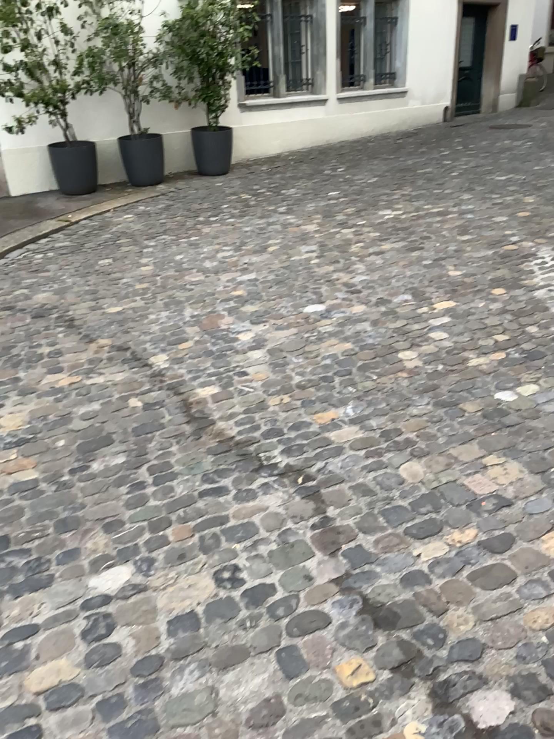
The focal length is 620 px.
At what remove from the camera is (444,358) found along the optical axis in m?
3.01

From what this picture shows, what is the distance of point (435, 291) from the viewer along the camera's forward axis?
3.81 m

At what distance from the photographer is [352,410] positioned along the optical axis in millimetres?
2664

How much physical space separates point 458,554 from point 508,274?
2547 mm

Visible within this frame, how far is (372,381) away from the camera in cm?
287

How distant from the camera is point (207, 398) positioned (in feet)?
9.38

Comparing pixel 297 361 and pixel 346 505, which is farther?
pixel 297 361

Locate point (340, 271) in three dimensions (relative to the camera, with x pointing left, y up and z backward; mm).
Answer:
(-451, 627, -4285)

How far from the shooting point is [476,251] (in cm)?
452

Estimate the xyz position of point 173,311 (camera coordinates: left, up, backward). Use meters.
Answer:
(0.64, 0.31, -3.86)

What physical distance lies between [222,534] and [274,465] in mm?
406

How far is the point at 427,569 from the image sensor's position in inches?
72.2

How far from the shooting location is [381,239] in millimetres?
4980

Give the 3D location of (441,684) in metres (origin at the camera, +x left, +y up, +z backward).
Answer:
(-0.41, -0.79, -1.51)

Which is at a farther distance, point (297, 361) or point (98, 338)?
point (98, 338)

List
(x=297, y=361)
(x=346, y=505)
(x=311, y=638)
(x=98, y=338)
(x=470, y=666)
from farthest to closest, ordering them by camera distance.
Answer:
(x=98, y=338)
(x=297, y=361)
(x=346, y=505)
(x=311, y=638)
(x=470, y=666)

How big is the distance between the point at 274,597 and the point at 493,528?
0.73 meters

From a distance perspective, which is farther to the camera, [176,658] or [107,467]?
[107,467]

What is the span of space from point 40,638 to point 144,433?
105cm

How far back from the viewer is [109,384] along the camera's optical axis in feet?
10.1

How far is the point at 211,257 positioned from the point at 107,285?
0.86m

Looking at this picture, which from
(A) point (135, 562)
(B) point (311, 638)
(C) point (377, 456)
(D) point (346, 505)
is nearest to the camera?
(B) point (311, 638)

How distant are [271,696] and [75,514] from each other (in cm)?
102
